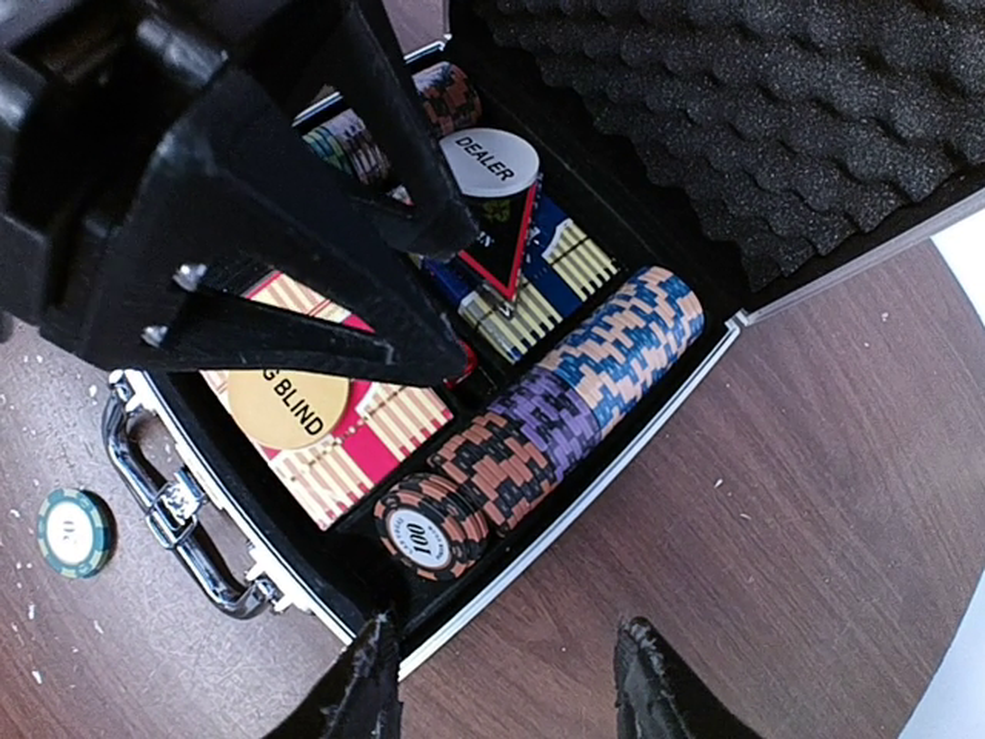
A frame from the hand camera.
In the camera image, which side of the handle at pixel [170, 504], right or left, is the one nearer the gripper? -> right
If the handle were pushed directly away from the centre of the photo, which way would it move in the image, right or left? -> left
